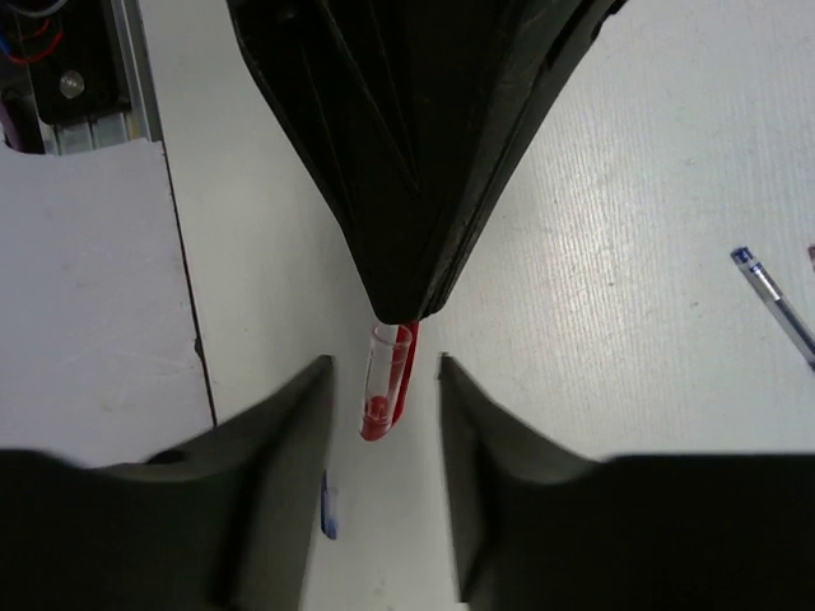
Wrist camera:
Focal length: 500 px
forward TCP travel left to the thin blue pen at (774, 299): 12.2 cm
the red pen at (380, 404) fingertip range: 1.5 cm
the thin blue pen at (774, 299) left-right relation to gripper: Right
